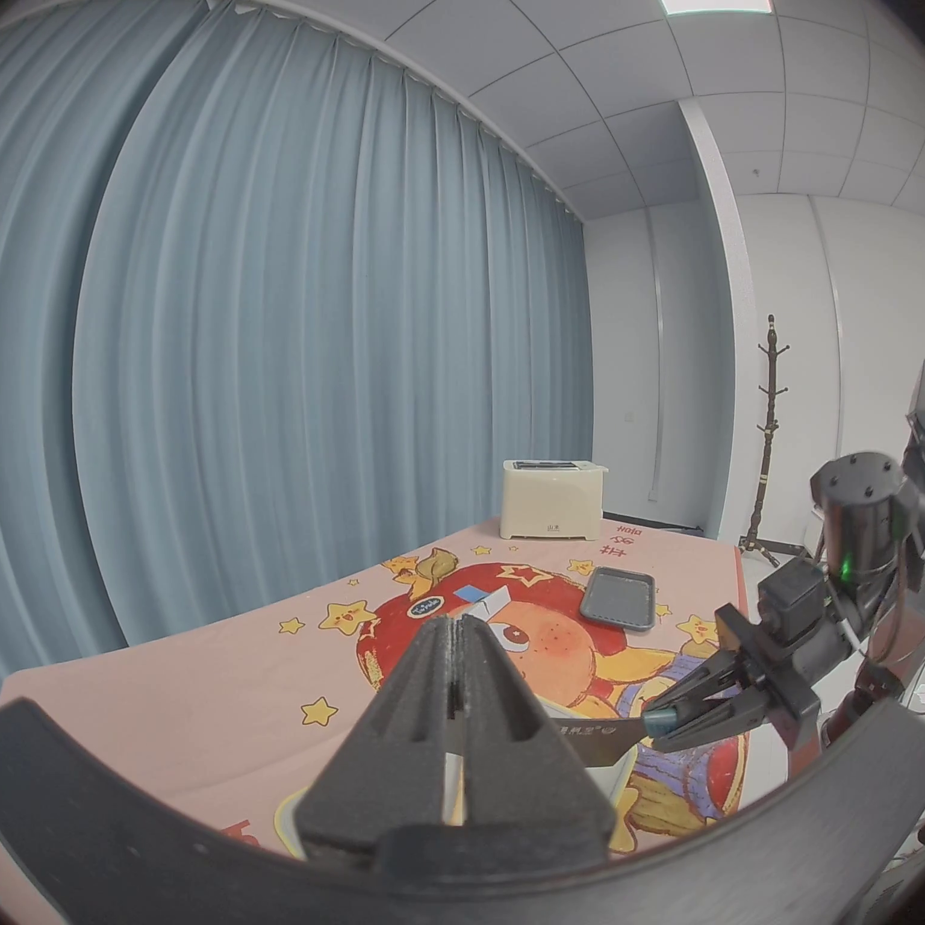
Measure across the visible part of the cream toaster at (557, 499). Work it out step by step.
Real size ≈ 22.1 cm
Endpoints: (501, 499), (602, 500)
Apparent size = √((602 − 501)² + (500 − 499)²) = 101 px
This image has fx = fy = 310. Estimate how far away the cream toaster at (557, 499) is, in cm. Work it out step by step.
Distance = focal length × real size ÷ apparent size = 310 × 22.1 ÷ 101 = 67.8 cm
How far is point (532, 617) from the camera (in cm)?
40.5
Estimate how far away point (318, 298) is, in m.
0.90
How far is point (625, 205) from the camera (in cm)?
207.5
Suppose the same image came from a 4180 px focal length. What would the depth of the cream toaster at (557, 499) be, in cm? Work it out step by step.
Distance = focal length × real size ÷ apparent size = 4180 × 22.1 ÷ 101 = 914.6 cm
